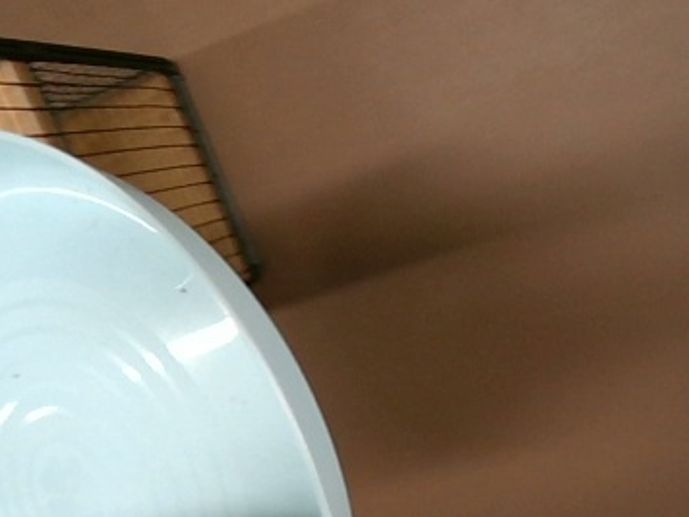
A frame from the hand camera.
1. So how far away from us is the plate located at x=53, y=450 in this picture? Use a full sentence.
The z-distance from the camera to the plate located at x=53, y=450 is 194 mm.
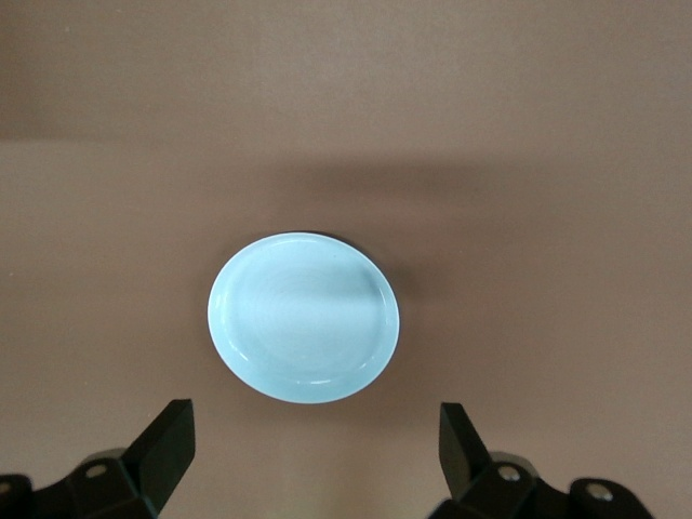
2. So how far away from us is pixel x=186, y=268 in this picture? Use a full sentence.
The z-distance from the camera to pixel x=186, y=268 is 409 mm.
